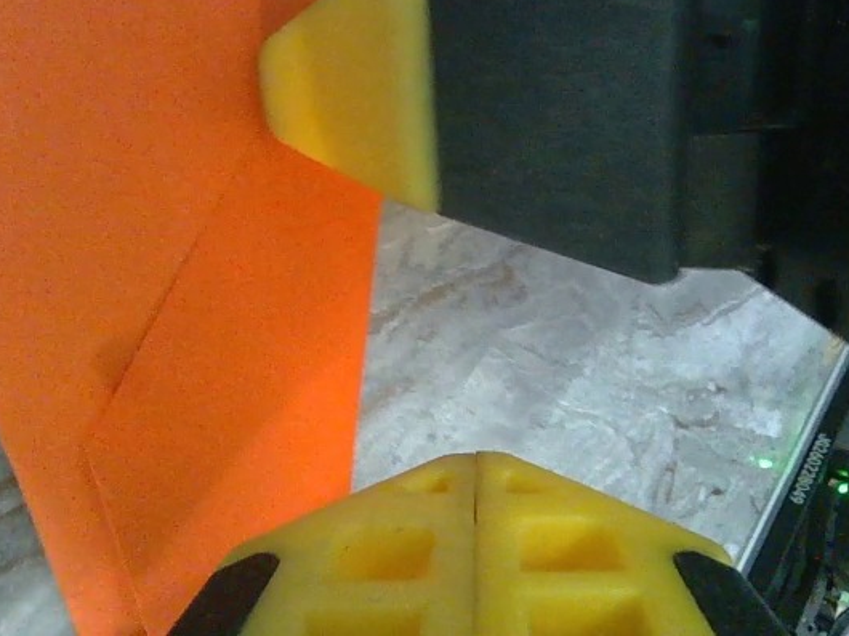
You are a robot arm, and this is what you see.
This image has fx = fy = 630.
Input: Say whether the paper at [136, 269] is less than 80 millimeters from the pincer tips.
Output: Yes.
